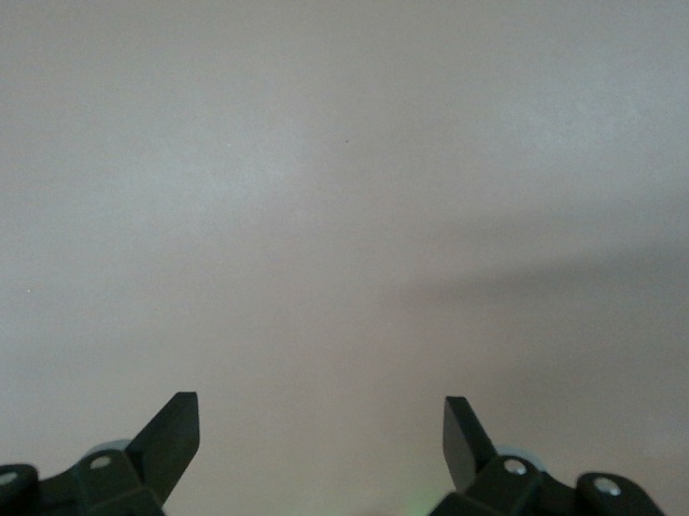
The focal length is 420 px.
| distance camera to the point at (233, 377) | 64.2 centimetres. |
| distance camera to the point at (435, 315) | 61.6 centimetres. |
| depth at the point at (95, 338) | 63.8 centimetres. |
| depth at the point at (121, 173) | 59.6 centimetres. |
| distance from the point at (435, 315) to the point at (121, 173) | 50.0 centimetres. |
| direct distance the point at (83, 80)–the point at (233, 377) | 47.7 centimetres. |
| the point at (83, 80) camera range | 57.5 centimetres. |
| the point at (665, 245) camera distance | 58.8 centimetres. |
